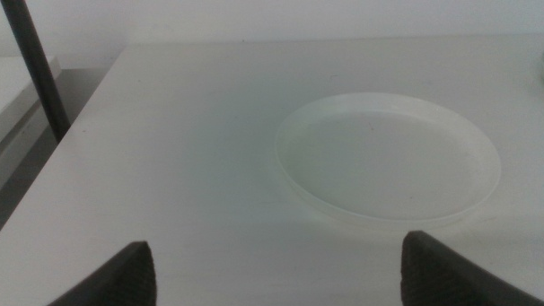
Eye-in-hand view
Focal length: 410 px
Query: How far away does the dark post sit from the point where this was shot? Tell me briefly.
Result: Roughly 38.2 centimetres.
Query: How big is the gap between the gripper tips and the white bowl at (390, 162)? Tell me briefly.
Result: Around 26.9 centimetres to the white bowl.
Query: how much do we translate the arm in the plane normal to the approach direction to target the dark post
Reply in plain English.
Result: 22.0 centimetres to the left and 2.2 centimetres up, then it's aligned.
